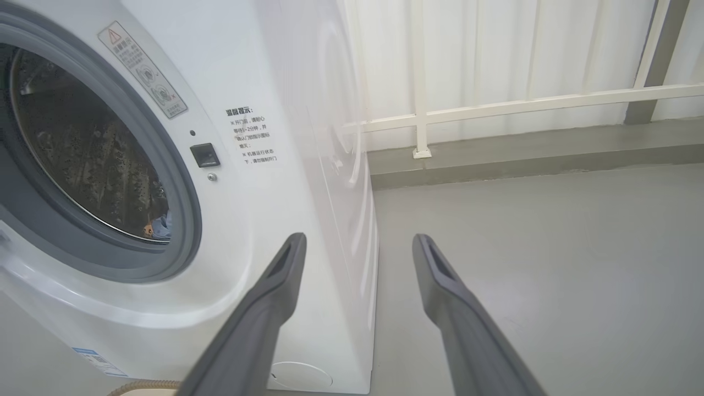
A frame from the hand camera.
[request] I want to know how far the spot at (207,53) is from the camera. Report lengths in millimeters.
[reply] Roughly 185 millimeters.
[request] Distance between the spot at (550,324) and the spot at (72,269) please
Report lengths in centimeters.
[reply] Straight line: 80.2 centimeters.
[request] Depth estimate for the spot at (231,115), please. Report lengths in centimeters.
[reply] Somewhere near 20.7 centimeters.
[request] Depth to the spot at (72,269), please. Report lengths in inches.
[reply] Roughly 14.7 inches from the viewpoint.
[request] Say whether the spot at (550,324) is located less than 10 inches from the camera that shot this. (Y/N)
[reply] N
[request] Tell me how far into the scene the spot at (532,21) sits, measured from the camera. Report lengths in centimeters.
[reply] Roughly 80.6 centimeters from the viewpoint.
